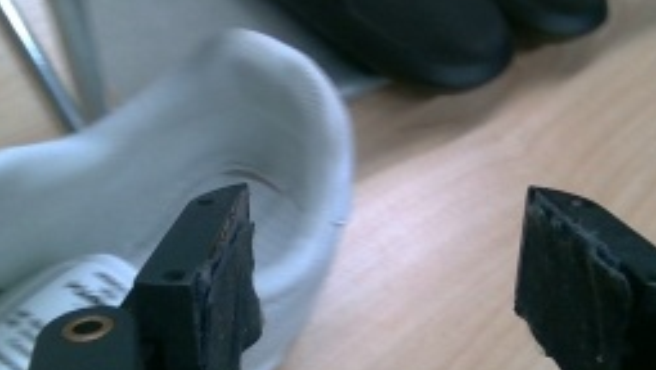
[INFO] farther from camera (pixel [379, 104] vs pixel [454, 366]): pixel [379, 104]
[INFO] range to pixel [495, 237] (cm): 26.6
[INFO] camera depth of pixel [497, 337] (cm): 23.8
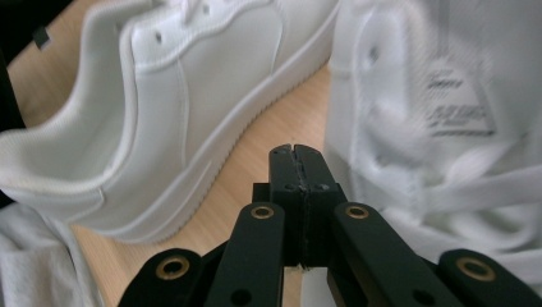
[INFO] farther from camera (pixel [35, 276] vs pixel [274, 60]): pixel [35, 276]
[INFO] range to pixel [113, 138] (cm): 19.7
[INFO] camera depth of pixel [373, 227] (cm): 6.6
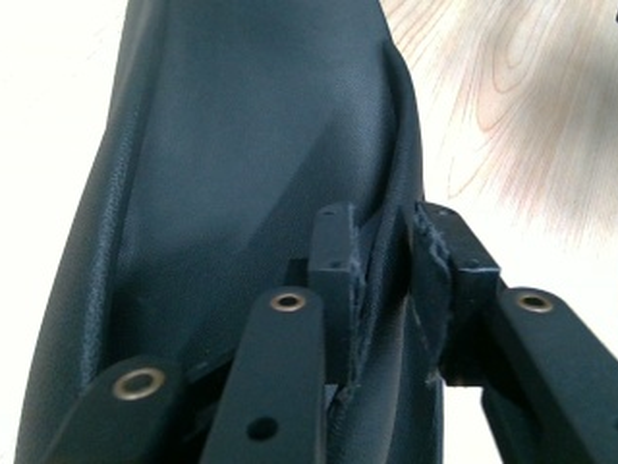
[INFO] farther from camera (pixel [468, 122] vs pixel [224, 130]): pixel [468, 122]
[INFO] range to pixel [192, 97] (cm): 12.4
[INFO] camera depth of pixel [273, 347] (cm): 6.2
